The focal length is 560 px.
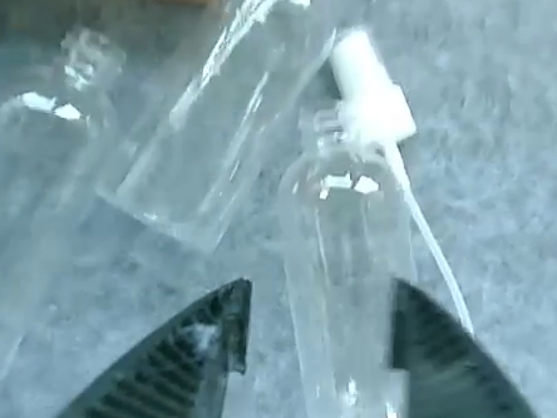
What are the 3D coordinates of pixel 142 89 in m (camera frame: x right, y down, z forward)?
(-0.047, -0.042, 0.199)

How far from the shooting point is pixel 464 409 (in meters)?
0.087

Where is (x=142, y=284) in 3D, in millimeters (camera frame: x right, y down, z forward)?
(-46, 26, 197)

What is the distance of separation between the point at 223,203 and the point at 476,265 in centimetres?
9.4

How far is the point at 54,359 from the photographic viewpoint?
0.194m

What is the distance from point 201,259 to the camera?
7.80 inches

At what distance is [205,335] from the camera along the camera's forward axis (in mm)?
107

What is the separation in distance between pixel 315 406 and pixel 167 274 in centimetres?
6.9

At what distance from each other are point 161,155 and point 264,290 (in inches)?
2.34

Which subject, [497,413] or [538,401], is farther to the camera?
[538,401]

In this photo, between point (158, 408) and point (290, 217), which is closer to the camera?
point (158, 408)

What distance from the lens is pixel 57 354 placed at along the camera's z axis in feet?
0.637

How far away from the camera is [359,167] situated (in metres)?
0.202

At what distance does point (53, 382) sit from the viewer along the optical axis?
194 mm

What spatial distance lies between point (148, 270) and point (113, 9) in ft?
0.302

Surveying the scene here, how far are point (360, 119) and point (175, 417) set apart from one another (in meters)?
0.132

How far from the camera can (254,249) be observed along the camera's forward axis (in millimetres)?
199

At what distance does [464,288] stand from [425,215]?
30 mm

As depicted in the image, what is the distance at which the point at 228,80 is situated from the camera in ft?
0.660

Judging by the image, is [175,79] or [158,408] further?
[175,79]

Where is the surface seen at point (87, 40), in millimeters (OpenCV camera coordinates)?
(-66, -58, 198)
